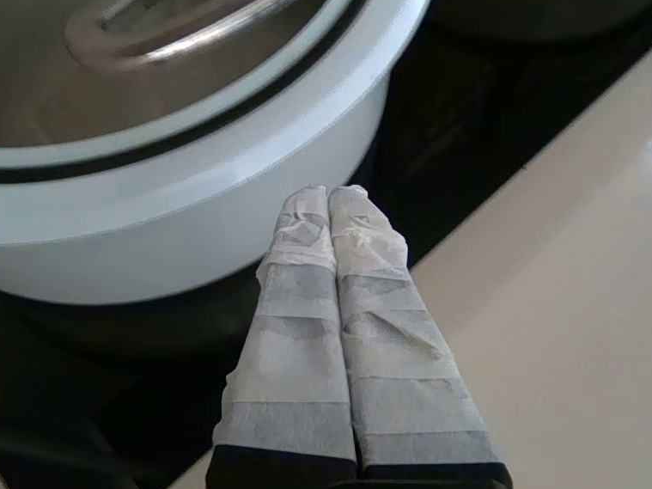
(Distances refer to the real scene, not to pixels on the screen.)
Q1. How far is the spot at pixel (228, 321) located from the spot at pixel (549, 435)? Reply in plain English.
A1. It's about 0.172 m.

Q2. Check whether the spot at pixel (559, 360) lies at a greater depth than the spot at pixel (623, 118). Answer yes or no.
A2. No.

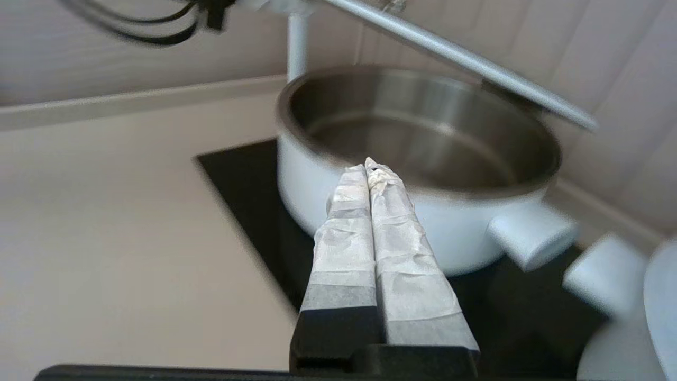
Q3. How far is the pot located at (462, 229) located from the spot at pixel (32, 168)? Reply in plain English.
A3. It's about 0.523 m.

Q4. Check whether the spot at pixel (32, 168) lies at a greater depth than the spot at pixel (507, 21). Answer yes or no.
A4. No.

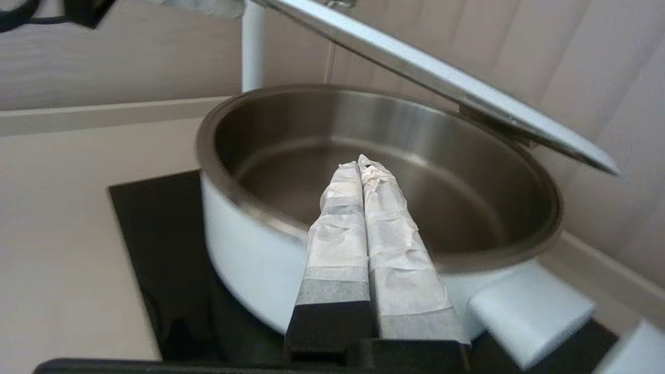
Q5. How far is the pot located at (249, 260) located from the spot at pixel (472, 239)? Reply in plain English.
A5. It's about 0.240 m.

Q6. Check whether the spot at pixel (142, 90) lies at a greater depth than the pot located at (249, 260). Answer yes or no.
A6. Yes.

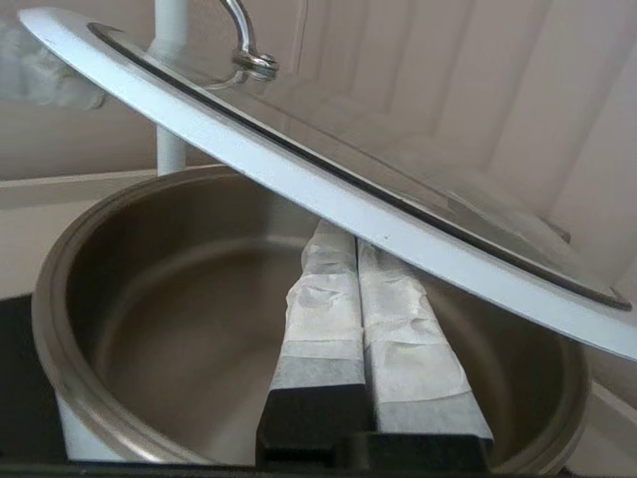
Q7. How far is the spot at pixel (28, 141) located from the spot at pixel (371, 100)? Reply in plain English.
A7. It's about 0.425 m.

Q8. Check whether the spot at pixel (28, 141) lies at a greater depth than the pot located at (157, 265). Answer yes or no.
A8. Yes.

